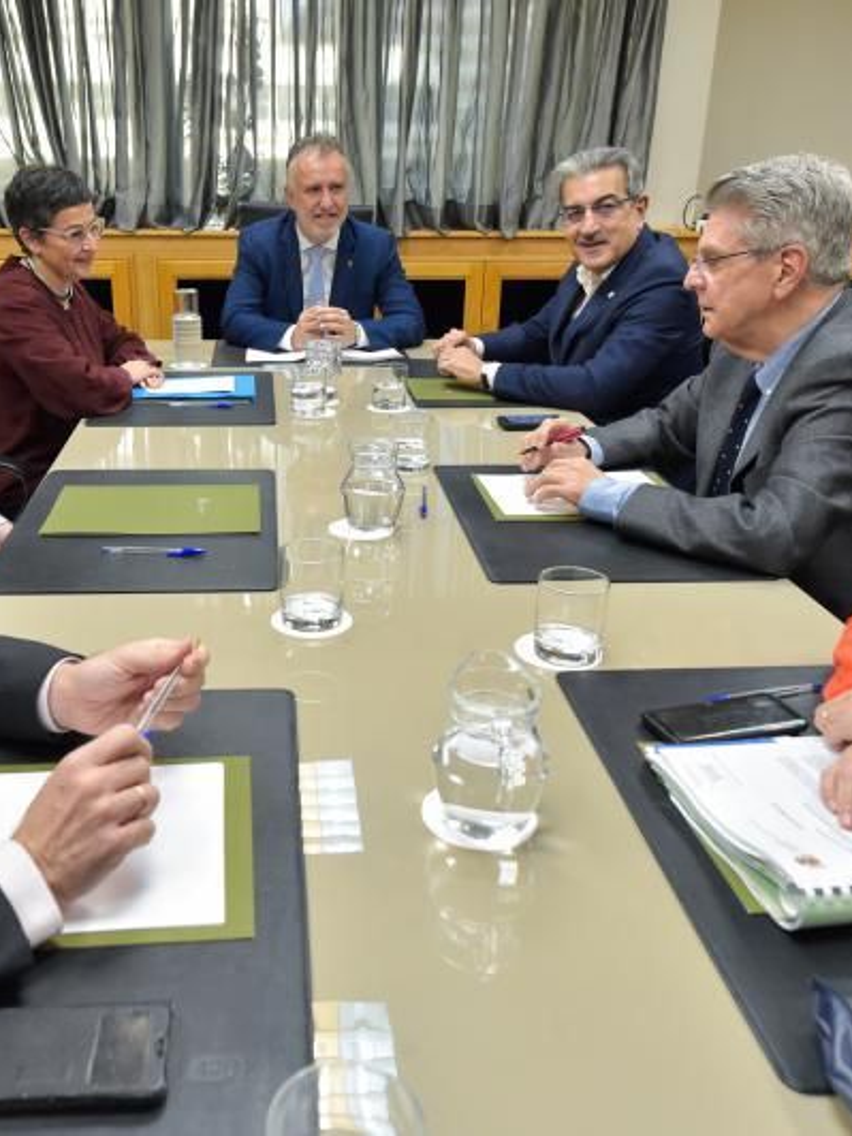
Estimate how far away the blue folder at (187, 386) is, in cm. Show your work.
Edge pixels: (133, 388), (257, 388)
Actual size parallel to the image plane ≈ 33.0 cm
Size in the image = 257 - 133 = 124 px
Focal length ≈ 1050 px
Depth = focal length × actual size / size in the image = 1050 × 33.0 / 124 = 279.4 cm
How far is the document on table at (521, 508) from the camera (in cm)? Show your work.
Edge pixels: (475, 484), (664, 481)
Actual size parallel to the image plane ≈ 34.9 cm
Size in the image = √((664 - 475)² + (484 - 481)²) = 189 px
Depth = focal length × actual size / size in the image = 1050 × 34.9 / 189 = 193.9 cm
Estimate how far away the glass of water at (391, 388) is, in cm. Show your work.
Edge pixels: (390, 364), (390, 413)
Actual size parallel to the image plane ≈ 12.3 cm
Size in the image = 413 - 364 = 49 px
Depth = focal length × actual size / size in the image = 1050 × 12.3 / 49 = 263.6 cm
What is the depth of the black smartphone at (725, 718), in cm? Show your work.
Edge pixels: (645, 732), (802, 715)
Actual size parallel to the image plane ≈ 17.6 cm
Size in the image = √((802 - 645)² + (732 - 715)²) = 158 px
Depth = focal length × actual size / size in the image = 1050 × 17.6 / 158 = 117.0 cm
